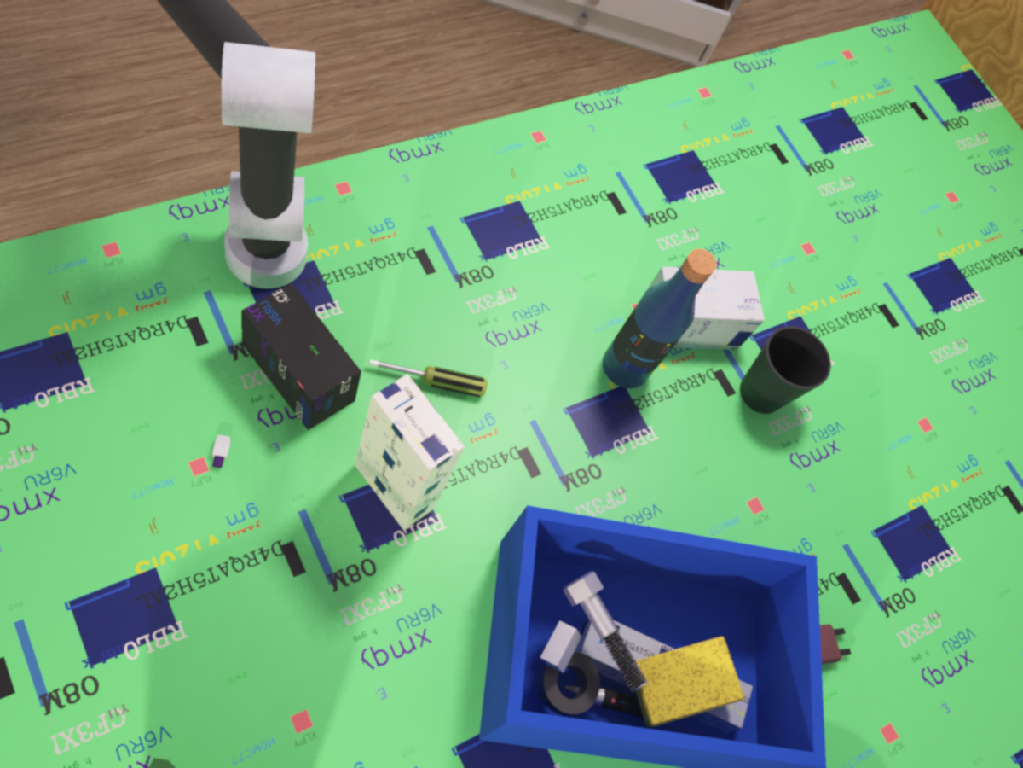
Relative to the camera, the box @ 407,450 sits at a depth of 90.8 cm.
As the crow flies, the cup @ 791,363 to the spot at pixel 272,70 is 68.7 cm.
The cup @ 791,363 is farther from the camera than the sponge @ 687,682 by 23.9 cm.
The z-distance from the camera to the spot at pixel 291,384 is 102.0 cm.
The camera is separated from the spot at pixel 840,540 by 115.3 cm.
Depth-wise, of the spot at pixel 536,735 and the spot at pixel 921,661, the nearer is the spot at pixel 536,735.
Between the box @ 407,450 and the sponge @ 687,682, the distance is 34.8 cm.
